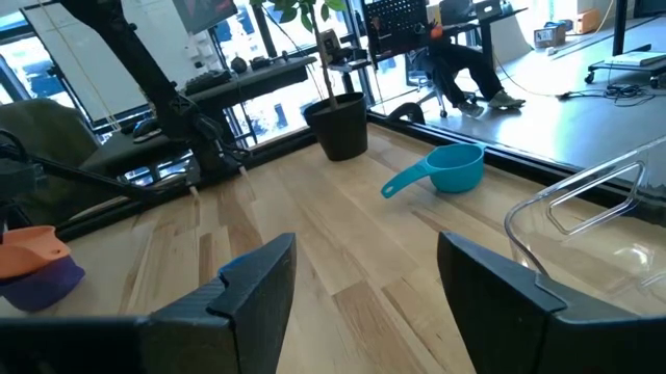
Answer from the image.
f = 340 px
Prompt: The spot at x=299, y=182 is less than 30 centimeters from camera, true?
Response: no

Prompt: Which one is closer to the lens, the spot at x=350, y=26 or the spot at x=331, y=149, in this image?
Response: spot at x=331, y=149

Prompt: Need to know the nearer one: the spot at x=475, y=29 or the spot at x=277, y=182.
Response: spot at x=277, y=182

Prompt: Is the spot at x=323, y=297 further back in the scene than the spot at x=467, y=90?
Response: no

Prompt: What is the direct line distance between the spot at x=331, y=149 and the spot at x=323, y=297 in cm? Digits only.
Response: 34.5

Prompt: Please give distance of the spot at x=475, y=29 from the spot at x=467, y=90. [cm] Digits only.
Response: 75.3

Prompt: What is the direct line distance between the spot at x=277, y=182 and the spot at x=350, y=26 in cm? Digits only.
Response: 255.4

